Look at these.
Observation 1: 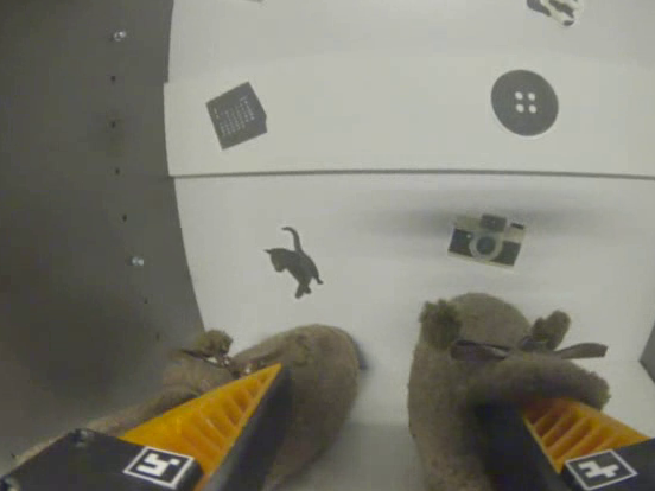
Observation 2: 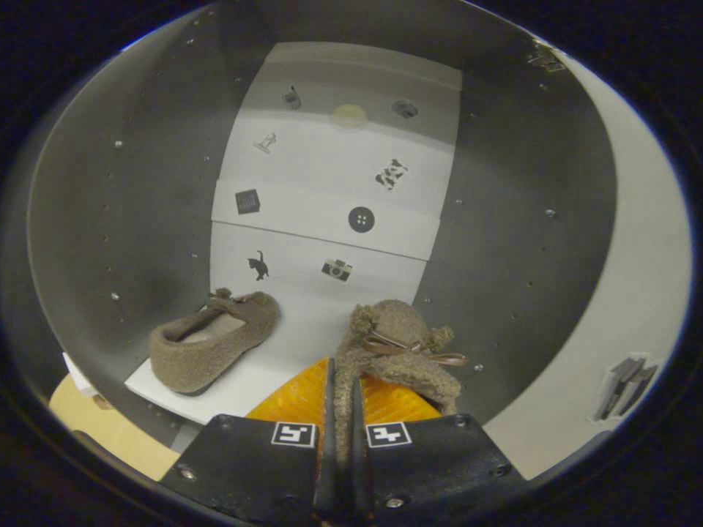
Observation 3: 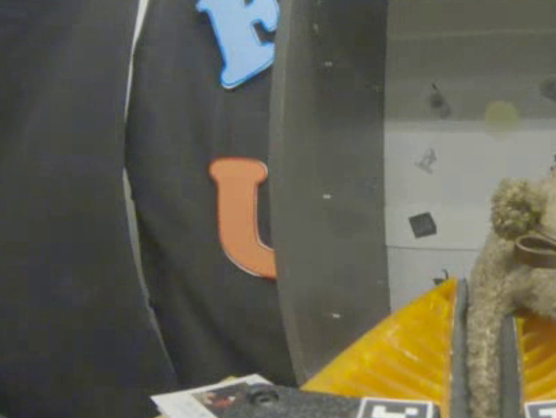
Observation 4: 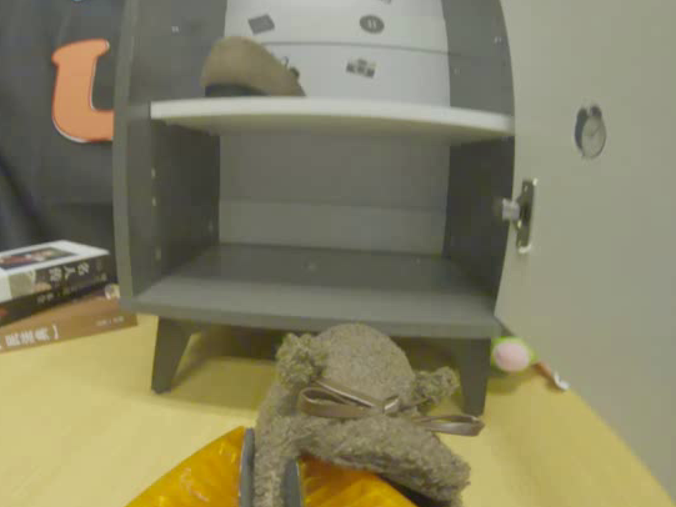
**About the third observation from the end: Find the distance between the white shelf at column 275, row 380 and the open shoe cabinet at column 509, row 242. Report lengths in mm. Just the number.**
284

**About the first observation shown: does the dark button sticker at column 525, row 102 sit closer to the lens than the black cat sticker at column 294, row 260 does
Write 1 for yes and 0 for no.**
1

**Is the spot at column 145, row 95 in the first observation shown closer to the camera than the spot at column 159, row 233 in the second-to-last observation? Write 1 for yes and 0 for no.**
1

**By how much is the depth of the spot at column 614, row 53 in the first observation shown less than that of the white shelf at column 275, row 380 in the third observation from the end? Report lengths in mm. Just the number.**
71

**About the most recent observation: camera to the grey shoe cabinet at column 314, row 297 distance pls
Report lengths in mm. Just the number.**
415

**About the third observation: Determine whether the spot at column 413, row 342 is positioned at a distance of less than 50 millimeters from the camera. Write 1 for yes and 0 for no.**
0

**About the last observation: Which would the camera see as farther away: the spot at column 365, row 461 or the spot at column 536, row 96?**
spot at column 536, row 96

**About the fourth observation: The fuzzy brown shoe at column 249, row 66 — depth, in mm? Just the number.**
398

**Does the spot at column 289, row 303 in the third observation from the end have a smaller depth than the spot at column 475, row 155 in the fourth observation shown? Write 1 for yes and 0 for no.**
1

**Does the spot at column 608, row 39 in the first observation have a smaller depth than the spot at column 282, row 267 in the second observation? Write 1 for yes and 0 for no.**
1

